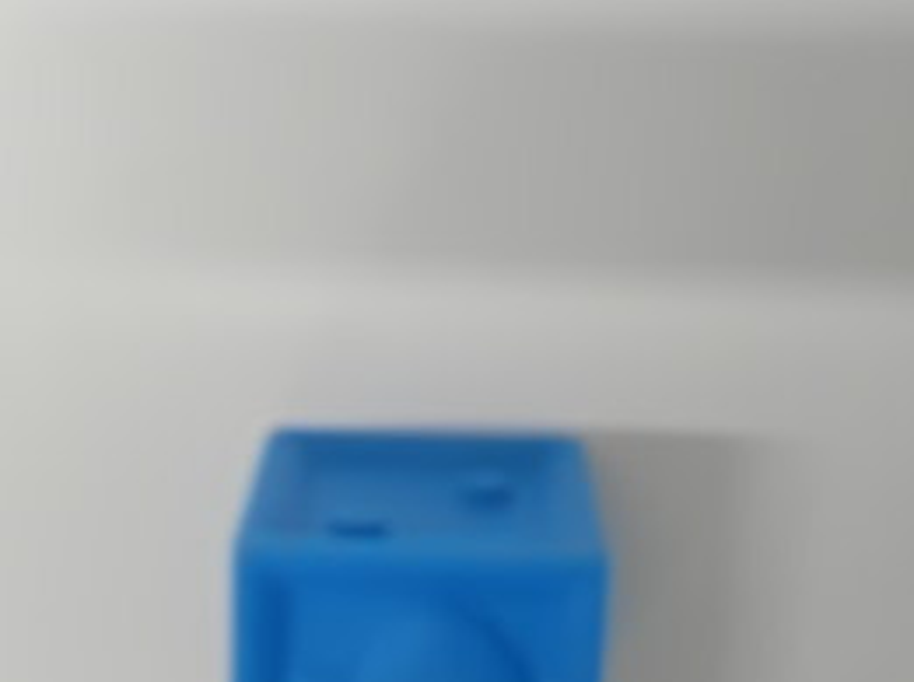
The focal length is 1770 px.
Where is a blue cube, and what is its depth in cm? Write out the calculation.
Pixel: (414, 571)
Endpoints: (238, 651), (602, 658)
Size in the image = √((602 - 238)² + (658 - 651)²) = 364 px
Physical size ≈ 5.2 cm
Depth = focal length · physical size / size in the image = 1770 · 5.2 / 364 = 25.3 cm
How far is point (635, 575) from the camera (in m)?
0.305
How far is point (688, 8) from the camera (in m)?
0.278
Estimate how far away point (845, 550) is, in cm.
30.3
